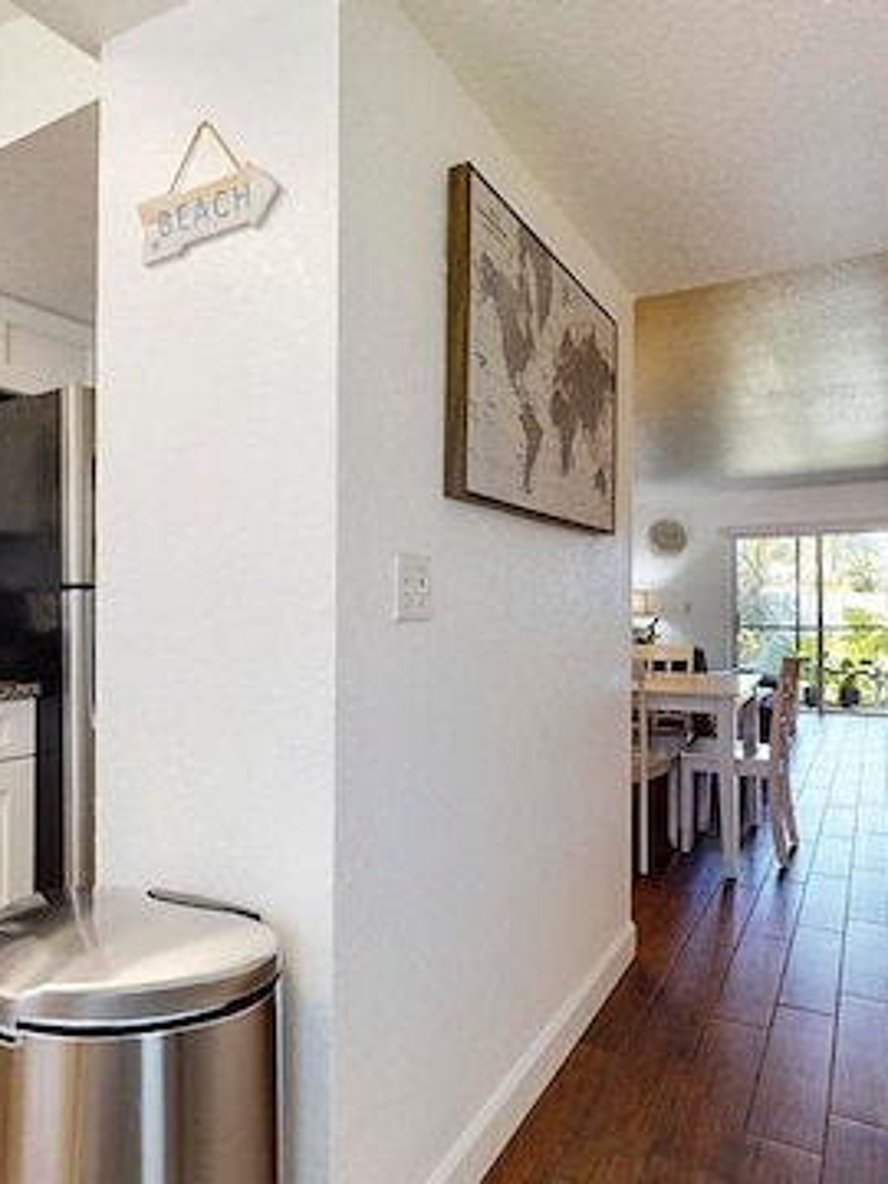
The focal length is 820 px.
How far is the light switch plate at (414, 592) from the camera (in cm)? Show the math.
Edge pixels: (414, 552), (413, 622)
True size ≈ 11.8 cm
Size in pixels = √((414 − 413)² + (622 − 552)²) = 70 px
Distance = focal length × true size ÷ size in pixels = 820 × 11.8 ÷ 70 = 138.2 cm
